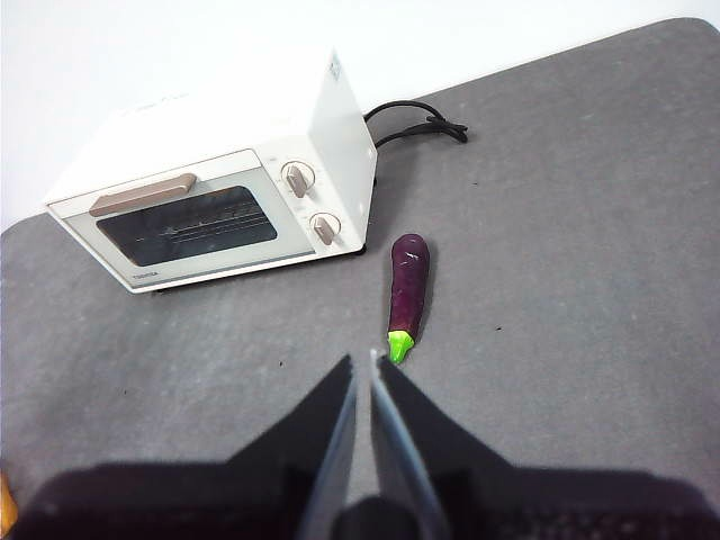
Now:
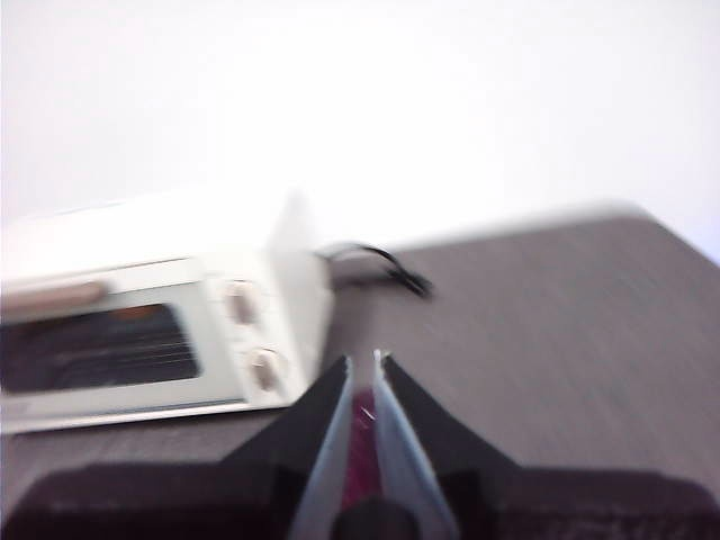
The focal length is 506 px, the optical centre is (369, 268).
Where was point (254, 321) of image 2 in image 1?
[311, 193]
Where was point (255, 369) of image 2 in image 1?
[317, 229]
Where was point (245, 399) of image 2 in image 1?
[315, 251]
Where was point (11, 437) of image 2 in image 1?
[151, 293]
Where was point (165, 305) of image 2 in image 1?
[240, 186]
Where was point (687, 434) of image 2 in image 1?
[685, 247]
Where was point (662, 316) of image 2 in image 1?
[689, 135]
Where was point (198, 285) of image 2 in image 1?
[262, 169]
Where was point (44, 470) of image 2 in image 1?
[180, 315]
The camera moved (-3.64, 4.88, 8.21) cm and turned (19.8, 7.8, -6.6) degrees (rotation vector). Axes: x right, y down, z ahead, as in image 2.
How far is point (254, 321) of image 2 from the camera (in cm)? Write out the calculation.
In image 1: (311, 193)
Lens distortion: small
Corrected for the turn = (311, 193) rotated by (-19.8, -7.8, 6.6) degrees = (238, 359)
Parallax in y = 359 − 321 = 38 px
Pixels from centre = 359 − 268 = 91 px
Depth = (focal length × move down − pixels from centre × move ahead) / parallax = (506 × 4.88 − 91 × 8.21) / 38 = (2469.28 − 747.11) / 38 = 1722.17 / 38 = 45.3 cm
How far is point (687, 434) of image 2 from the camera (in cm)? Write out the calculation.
In image 1: (685, 247)
Lens distortion: small
Corrected for the turn = (685, 247) rotated by (-19.8, -7.8, 6.6) degrees = (601, 455)
Parallax in x = 601 − 687 = -86 px
Pixels from centre = 601 − 369 = 232 px
Depth = (focal length × move right − pixels from centre × move ahead) / parallax = (506 × (-3.64) − 232 × 8.21) / (-86) = (-1841.84 − 1904.72) / (-86) = -3746.56 / (-86) = 43.6 cm
